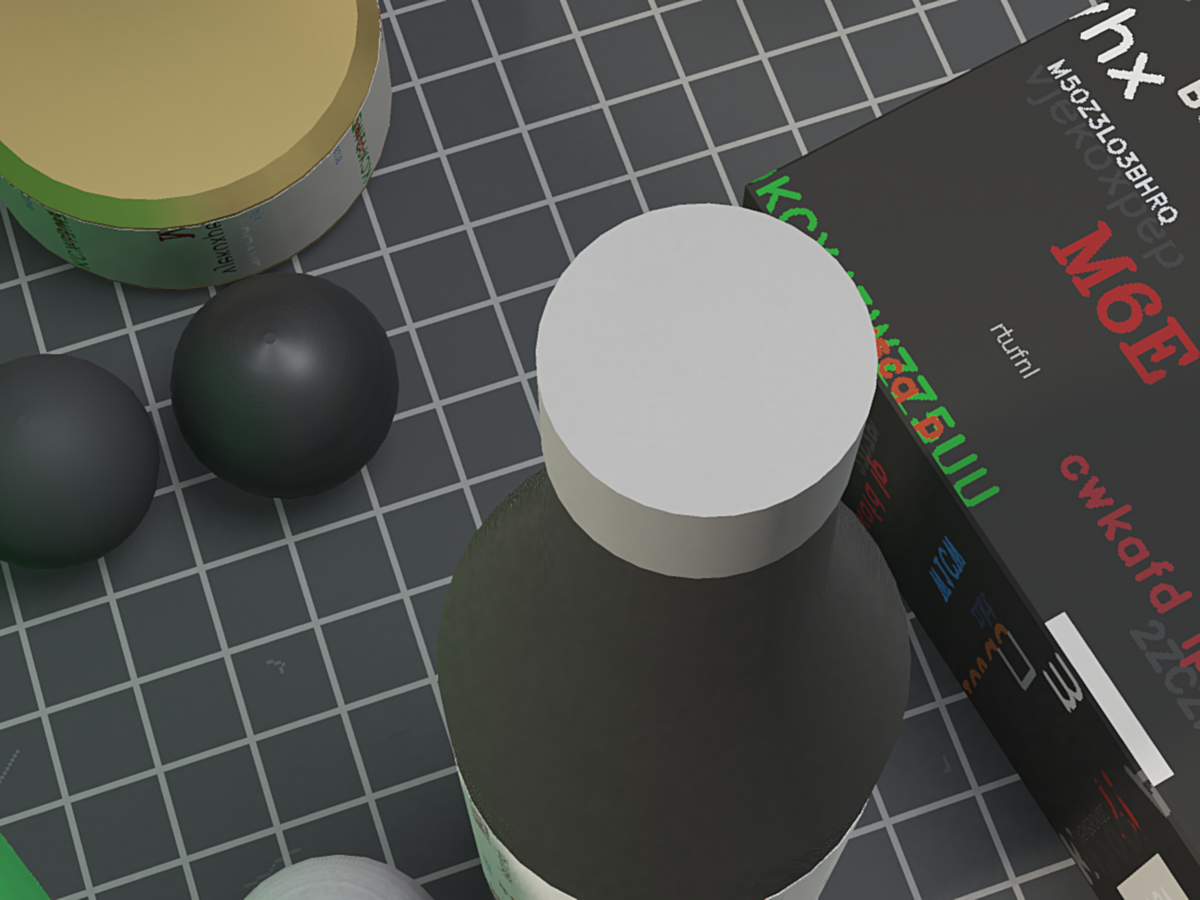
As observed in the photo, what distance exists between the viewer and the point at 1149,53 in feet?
1.323

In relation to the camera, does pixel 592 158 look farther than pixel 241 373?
Yes

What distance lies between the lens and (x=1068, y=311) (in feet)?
1.262

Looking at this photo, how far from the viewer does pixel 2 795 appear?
1.365 feet

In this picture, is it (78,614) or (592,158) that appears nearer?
(78,614)

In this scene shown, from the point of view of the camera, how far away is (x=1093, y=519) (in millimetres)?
371

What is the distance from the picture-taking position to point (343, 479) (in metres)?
0.420

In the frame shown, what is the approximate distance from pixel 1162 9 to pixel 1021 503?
3.97 inches

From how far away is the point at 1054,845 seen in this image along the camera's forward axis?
0.413 meters

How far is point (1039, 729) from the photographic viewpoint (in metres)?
0.392

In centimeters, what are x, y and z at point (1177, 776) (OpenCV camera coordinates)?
(9.2, 5.2, 35.5)

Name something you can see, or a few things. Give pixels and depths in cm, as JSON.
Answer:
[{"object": "ball", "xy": [70, 462], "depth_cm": 40.0}]

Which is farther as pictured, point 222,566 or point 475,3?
point 475,3

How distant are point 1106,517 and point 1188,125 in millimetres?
77

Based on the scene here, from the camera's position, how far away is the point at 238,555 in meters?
0.433

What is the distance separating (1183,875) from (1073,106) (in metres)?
0.136

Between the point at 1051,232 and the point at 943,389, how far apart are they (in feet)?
0.118

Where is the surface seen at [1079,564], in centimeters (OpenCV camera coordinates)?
(7.9, 1.9, 36.8)
